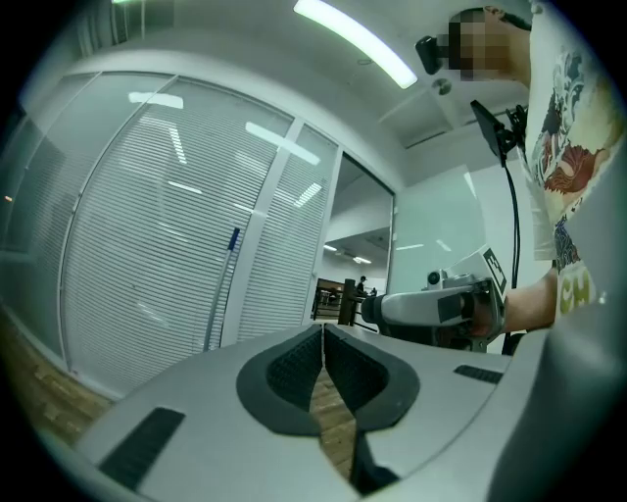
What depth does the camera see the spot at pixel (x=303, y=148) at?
44.0 in
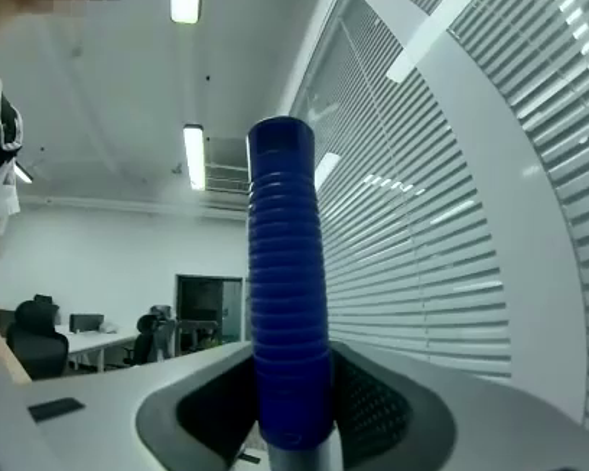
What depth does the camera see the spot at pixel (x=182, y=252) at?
152.2 in
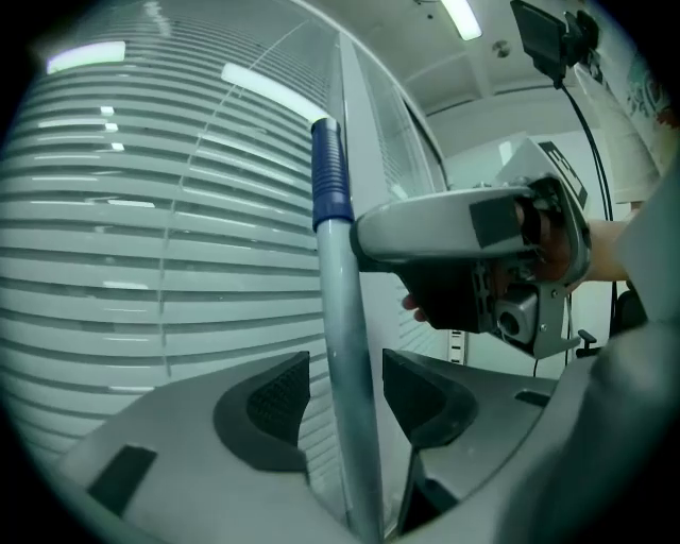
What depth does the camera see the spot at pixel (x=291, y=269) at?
6.3 in
